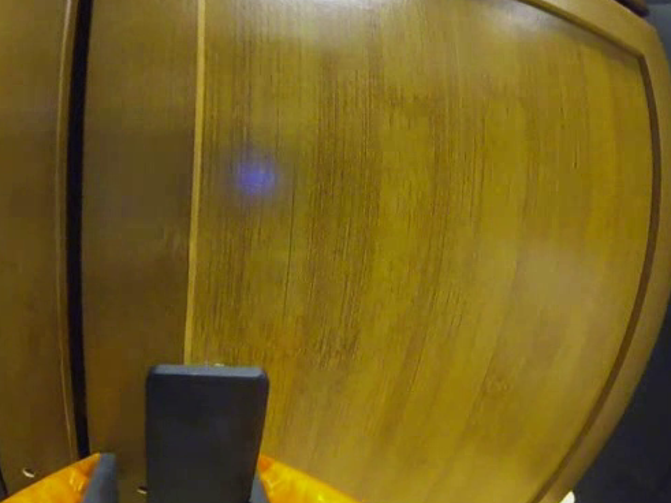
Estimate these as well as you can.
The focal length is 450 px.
Camera distance of the spot at [118, 358]? (Unit: cm) Reply in plain English.
Somewhere near 10.0 cm.
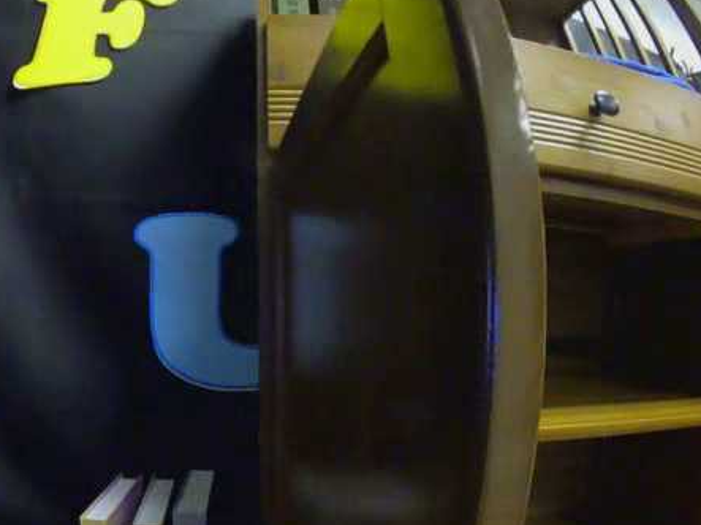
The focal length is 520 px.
Camera distance of the spot at [62, 228]? (Unit: cm) Reply in plain English.
Somewhere near 24.2 cm.
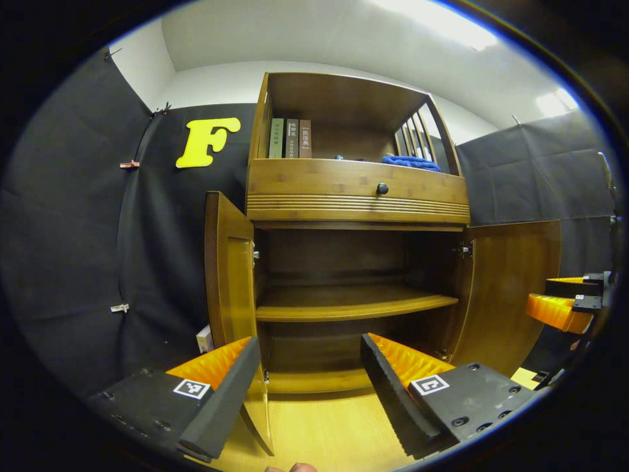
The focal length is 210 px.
Camera distance of the spot at [141, 143]? (Unit: cm) Reply in plain English.
Somewhere near 23.4 cm.
